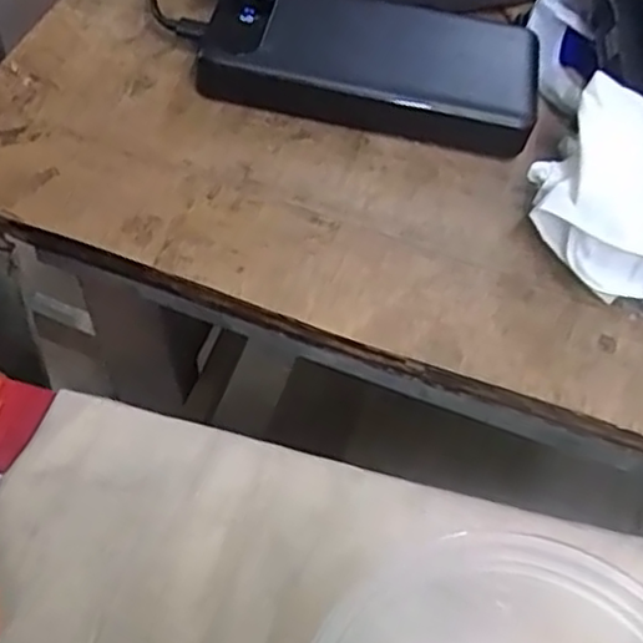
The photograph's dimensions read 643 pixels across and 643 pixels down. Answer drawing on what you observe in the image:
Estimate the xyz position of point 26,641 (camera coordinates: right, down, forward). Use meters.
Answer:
(-0.095, 0.102, 0.260)

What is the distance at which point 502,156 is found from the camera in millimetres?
375

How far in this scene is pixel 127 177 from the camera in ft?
1.13

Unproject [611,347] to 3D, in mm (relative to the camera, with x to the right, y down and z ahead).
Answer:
(114, 9, 330)

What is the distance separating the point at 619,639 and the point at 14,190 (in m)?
0.29

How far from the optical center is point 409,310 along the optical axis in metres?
0.33

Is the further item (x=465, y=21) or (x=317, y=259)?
(x=465, y=21)

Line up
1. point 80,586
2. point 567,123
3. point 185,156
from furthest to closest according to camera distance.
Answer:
point 567,123
point 185,156
point 80,586

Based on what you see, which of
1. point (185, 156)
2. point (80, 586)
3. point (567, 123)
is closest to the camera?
point (80, 586)

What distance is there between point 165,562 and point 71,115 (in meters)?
0.20

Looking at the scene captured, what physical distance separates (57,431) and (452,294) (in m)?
0.17

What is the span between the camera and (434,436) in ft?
1.28

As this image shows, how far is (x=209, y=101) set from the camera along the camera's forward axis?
37.4cm

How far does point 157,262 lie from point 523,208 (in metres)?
0.16

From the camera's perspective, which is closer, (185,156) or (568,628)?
(568,628)

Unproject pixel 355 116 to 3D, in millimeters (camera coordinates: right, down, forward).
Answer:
(16, -95, 371)

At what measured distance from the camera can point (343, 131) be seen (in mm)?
373

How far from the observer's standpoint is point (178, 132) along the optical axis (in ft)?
1.18

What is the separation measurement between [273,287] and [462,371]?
0.08 metres

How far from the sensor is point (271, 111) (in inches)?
14.72

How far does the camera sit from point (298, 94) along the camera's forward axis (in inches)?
14.43

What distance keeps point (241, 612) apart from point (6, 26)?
21.44 inches

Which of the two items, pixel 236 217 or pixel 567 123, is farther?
pixel 567 123
